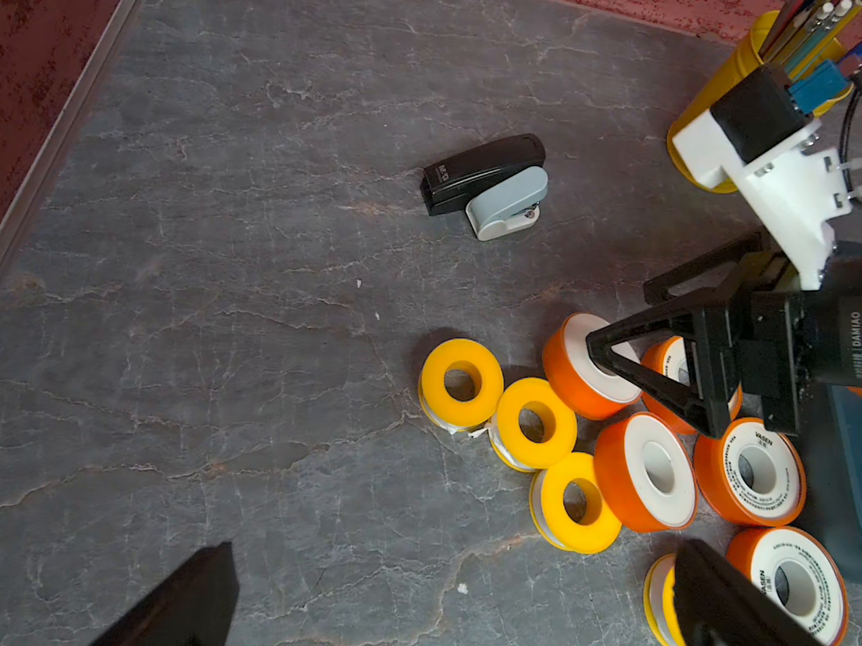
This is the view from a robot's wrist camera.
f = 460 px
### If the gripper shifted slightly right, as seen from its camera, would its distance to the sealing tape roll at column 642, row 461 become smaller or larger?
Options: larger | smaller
smaller

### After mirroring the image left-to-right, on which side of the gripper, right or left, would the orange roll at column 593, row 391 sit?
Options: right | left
left

